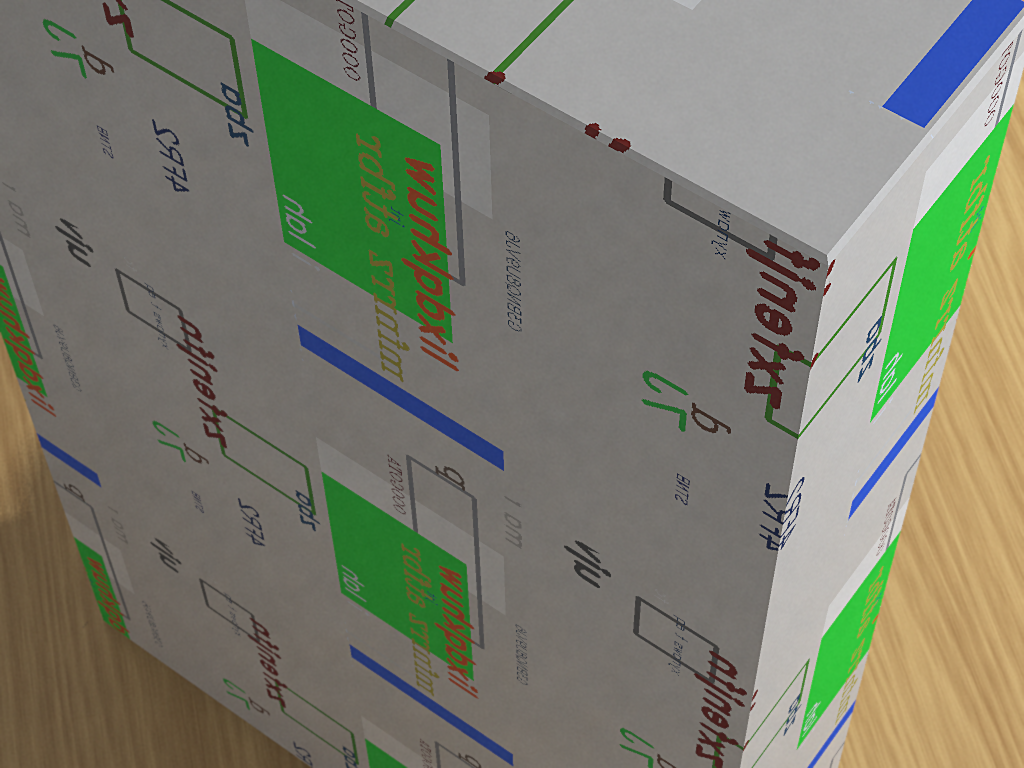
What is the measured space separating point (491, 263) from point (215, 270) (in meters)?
0.079

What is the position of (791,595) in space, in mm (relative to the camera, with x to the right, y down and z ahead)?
(45, 34, 351)

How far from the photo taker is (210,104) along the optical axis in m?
0.339

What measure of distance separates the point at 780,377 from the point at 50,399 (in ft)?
0.778

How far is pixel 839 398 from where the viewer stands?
1.015 ft

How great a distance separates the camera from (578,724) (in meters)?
0.424

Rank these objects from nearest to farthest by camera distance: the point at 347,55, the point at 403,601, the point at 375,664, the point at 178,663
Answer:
the point at 347,55, the point at 403,601, the point at 375,664, the point at 178,663

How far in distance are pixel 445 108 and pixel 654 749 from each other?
0.159 m

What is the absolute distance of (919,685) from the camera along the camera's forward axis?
57.0 cm

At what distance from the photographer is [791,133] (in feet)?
0.916

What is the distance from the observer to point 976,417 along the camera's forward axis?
0.618 metres

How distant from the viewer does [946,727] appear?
0.563m

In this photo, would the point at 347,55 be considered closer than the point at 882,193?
No

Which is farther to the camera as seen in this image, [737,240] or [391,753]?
[391,753]

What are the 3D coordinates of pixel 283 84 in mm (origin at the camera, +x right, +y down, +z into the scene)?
(-34, -44, 320)

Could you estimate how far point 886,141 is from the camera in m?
0.278

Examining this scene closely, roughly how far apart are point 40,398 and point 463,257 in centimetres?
19.3

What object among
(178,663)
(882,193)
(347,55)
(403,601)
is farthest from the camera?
(178,663)

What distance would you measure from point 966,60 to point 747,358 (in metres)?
0.049

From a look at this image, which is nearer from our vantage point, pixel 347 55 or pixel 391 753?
pixel 347 55

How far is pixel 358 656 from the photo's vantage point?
1.563 ft

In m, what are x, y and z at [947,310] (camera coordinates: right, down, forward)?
(0.069, -0.012, 0.341)

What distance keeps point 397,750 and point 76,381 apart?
11.6 cm
